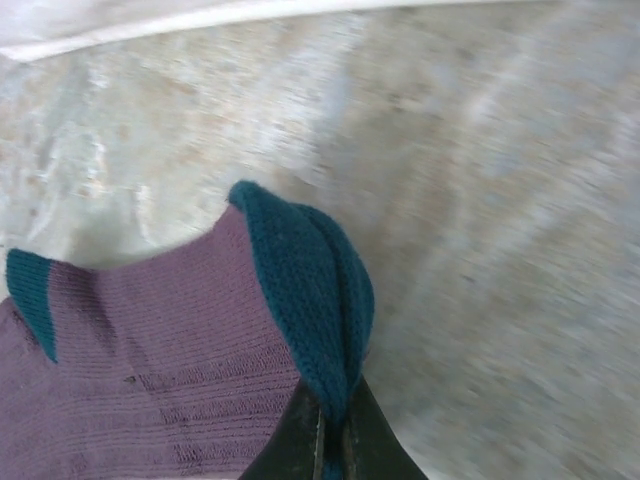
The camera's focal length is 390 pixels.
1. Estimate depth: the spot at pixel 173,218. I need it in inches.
6.0 inches.
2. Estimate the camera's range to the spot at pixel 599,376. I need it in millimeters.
89 millimeters.
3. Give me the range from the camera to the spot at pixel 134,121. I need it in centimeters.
16.7 centimeters.
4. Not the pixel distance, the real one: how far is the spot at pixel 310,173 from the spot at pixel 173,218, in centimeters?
6.1 centimeters.
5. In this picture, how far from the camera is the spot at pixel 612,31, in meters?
0.094 meters.
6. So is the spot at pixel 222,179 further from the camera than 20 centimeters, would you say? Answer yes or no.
No.
